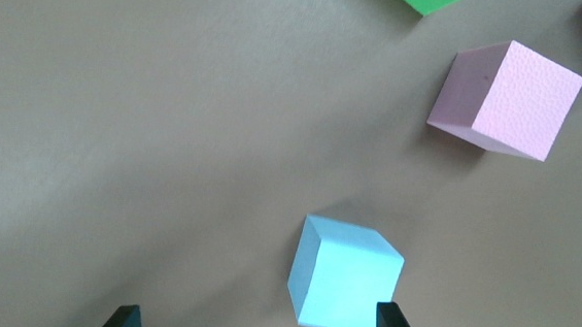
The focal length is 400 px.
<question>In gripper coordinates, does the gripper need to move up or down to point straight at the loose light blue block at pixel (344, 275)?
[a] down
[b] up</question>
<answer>a</answer>
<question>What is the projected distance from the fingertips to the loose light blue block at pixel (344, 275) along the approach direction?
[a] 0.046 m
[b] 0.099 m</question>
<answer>b</answer>
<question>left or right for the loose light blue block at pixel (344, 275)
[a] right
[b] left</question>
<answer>a</answer>
